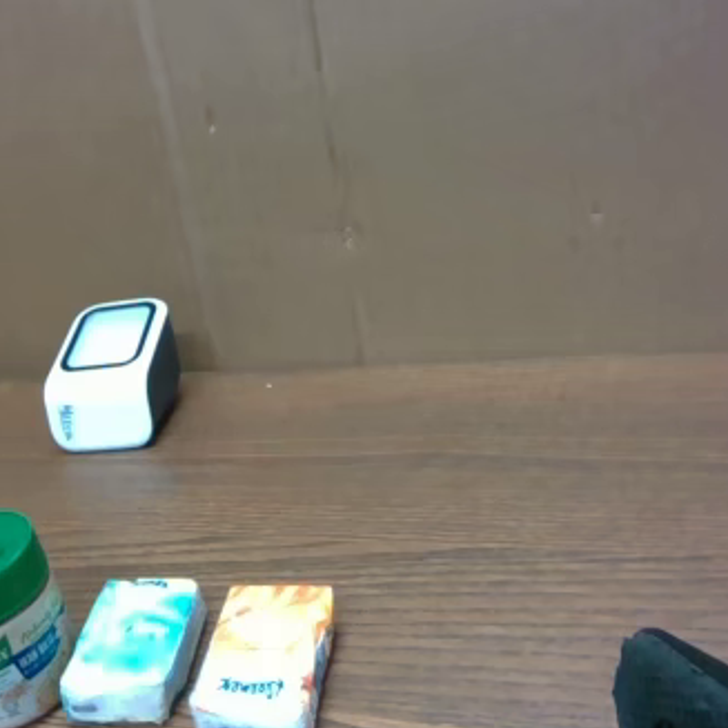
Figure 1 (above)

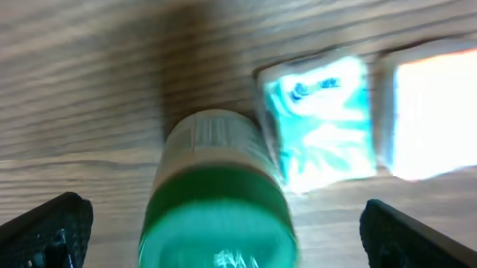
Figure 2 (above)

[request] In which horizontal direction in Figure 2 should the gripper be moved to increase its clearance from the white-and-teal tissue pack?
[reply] left
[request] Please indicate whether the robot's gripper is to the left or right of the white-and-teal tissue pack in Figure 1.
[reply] right
